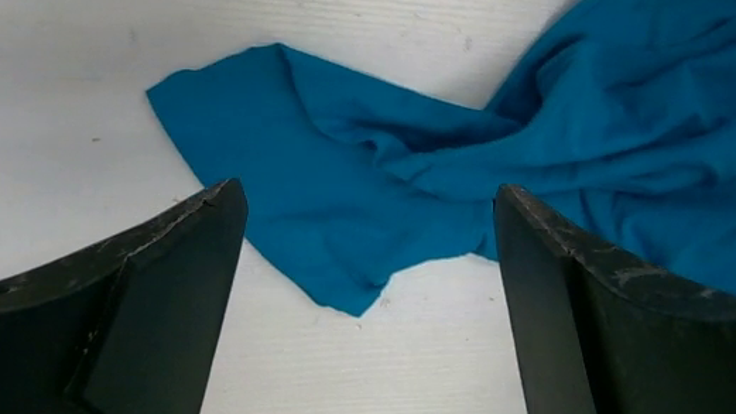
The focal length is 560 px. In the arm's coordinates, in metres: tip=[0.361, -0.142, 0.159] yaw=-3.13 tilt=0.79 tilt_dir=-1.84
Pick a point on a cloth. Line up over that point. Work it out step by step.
Cloth: at (674, 116)
Going straight down, the gripper lands at: (305, 129)
Offset right in the picture ≈ 0.199 m
Offset up in the picture ≈ 0.005 m
Picture right, in the arm's axes = (cos(yaw), sin(yaw)) = (cos(-3.13), sin(-3.13)) = (-1.000, -0.012)
Picture up, in the arm's axes = (-sin(yaw), cos(yaw)) = (0.012, -1.000)
Move = offset right × picture right + offset up × picture up = 0.199 × (-1.000, -0.012) + 0.005 × (0.012, -1.000) = (-0.199, -0.007) m
Goal = tip + move = (0.361, -0.142) + (-0.199, -0.007) = (0.162, -0.149) m
Distance to move = √((-0.199)² + (-0.007)²) = 0.199 m
Lined up already (within 0.02 m)? 0.199 ≥ 0.02, so no
